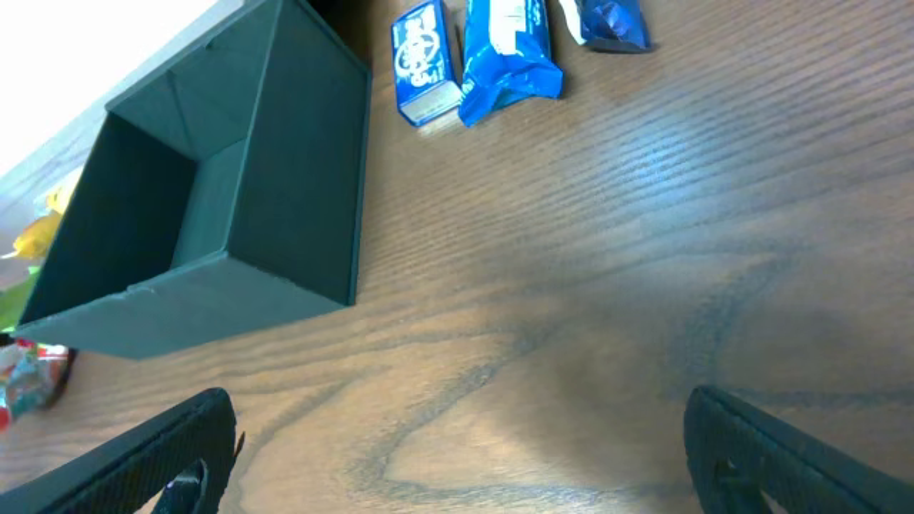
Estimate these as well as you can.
How far left or right should I steer the arm to line up with the small blue packet at (x=511, y=73)? right: 28 mm
How much approach distance remains between the fingertips and the small blue packet at (x=511, y=73)? 171 mm
